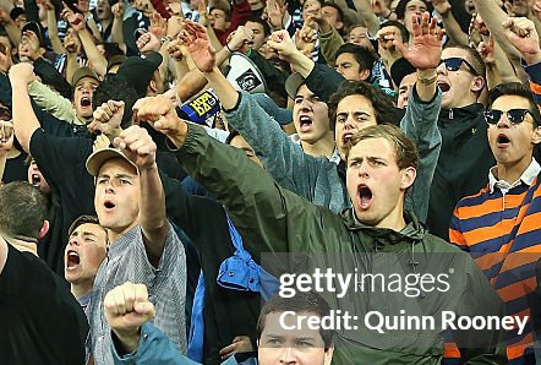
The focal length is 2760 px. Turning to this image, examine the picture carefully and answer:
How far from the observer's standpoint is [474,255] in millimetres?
8448

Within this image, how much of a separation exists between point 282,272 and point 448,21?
245 inches

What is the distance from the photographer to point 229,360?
7144 millimetres

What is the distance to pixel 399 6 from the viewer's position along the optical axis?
14565 mm

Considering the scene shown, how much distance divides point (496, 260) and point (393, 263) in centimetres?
74

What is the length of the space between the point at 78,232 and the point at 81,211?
1.11 metres

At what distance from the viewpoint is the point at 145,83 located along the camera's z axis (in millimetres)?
12476

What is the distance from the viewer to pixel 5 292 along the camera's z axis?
812cm

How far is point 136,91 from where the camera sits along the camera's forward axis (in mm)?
12186

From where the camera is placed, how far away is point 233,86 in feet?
28.7

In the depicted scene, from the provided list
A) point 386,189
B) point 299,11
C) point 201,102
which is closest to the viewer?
point 386,189

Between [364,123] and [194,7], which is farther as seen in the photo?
[194,7]

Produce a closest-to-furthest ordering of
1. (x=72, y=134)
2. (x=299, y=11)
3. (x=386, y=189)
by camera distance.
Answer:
1. (x=386, y=189)
2. (x=72, y=134)
3. (x=299, y=11)

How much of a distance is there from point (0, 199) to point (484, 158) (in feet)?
5.53

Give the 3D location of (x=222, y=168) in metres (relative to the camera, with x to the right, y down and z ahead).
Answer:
(-0.13, -0.04, 7.29)

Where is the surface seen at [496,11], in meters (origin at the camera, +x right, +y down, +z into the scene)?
(0.76, -0.57, 9.32)

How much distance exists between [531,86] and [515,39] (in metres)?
0.17

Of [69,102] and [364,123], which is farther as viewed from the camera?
[69,102]

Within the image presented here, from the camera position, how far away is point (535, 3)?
11686 mm

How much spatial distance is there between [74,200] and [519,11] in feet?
13.4

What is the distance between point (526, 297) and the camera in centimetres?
816

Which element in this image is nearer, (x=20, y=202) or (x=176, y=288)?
(x=176, y=288)

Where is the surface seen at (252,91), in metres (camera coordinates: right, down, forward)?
(-0.08, -0.40, 12.16)
